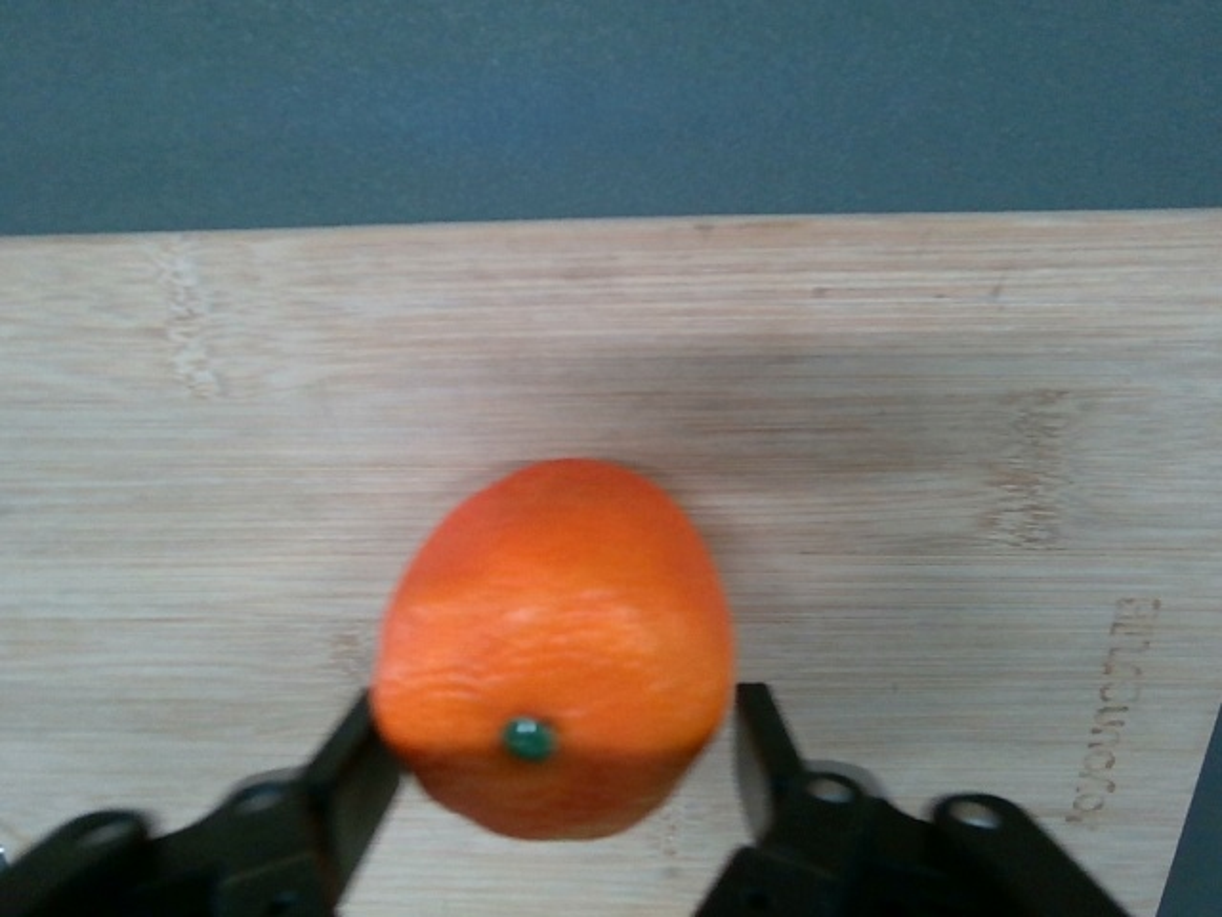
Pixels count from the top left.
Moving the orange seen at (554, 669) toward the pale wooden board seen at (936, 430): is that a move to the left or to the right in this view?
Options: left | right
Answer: right
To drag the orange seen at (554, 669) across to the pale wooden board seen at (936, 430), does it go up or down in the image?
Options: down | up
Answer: up
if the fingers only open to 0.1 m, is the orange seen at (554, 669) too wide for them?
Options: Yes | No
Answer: No
